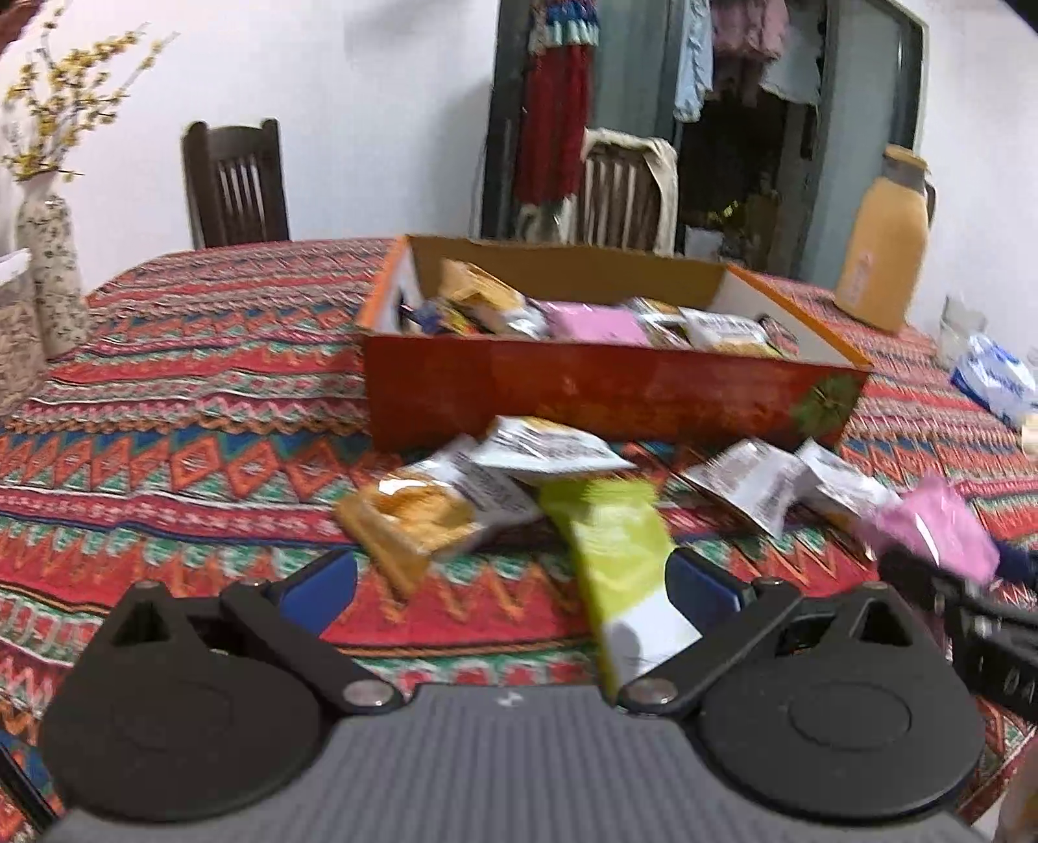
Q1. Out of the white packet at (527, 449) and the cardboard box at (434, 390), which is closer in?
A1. The white packet, by the look of it.

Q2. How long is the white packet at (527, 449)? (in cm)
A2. About 5.3 centimeters.

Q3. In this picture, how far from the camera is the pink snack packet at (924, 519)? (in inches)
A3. Looks like 5.6 inches.

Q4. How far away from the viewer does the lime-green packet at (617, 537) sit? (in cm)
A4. Looks like 19.6 centimeters.

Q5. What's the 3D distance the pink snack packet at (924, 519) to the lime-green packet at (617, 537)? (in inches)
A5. It comes to 5.3 inches.

